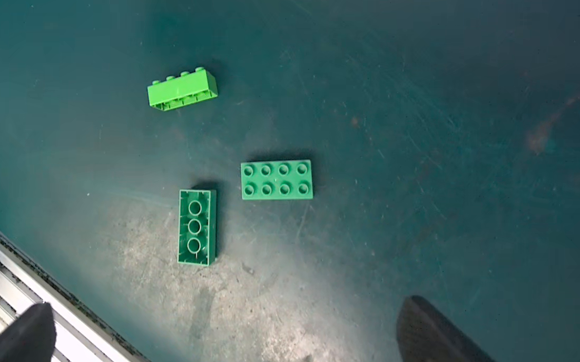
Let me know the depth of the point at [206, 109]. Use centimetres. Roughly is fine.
35 cm

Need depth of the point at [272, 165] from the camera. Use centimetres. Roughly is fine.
33 cm

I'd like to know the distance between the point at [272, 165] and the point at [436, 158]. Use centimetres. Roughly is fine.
14 cm

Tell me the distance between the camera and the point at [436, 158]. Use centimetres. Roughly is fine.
34 cm

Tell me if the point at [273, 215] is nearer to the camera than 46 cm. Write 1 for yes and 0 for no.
1

